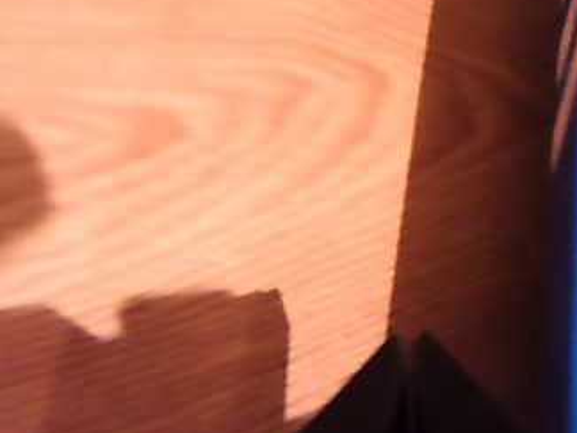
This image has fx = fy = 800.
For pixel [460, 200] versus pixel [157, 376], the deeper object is pixel [460, 200].
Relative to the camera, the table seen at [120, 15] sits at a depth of 16.9 centimetres.
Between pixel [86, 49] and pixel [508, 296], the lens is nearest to pixel [86, 49].
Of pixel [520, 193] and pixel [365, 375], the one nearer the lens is pixel [365, 375].
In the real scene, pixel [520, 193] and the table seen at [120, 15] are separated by 10.9 centimetres, point to point.
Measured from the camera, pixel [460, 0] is 21.2 centimetres away.
